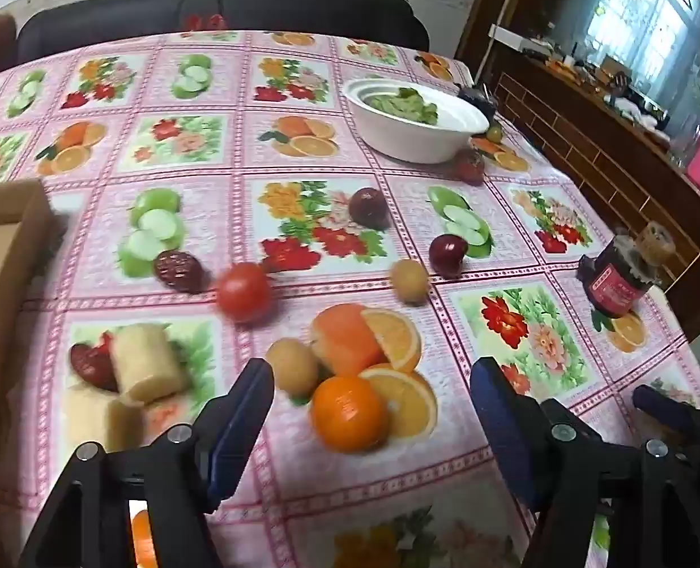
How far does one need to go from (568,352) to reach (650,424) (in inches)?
3.36

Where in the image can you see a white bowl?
[410, 132]

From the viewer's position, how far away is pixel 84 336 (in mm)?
155

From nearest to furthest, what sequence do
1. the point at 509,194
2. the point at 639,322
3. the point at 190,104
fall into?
the point at 639,322, the point at 509,194, the point at 190,104

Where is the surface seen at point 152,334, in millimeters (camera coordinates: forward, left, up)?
(150, 97, -25)

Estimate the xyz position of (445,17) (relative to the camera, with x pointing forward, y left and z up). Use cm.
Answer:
(123.2, -42.7, 124.1)

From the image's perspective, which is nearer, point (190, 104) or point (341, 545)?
point (341, 545)

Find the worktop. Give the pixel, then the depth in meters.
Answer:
(285,472), 0.134 meters

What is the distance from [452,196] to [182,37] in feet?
1.267

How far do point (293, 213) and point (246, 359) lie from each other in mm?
102

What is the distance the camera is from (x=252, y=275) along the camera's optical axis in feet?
0.523

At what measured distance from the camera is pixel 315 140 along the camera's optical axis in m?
0.273

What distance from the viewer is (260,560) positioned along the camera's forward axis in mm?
108

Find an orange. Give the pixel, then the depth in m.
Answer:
[348,412], 0.126 m

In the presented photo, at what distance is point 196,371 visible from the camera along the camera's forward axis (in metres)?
0.156

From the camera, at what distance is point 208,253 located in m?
0.197

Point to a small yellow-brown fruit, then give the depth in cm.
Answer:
(292,365), 14.8 cm

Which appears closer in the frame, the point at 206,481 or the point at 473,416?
the point at 206,481

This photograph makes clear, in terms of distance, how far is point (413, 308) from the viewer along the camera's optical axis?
19.0cm

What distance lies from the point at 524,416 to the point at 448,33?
1.775m

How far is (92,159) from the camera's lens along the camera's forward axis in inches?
9.37
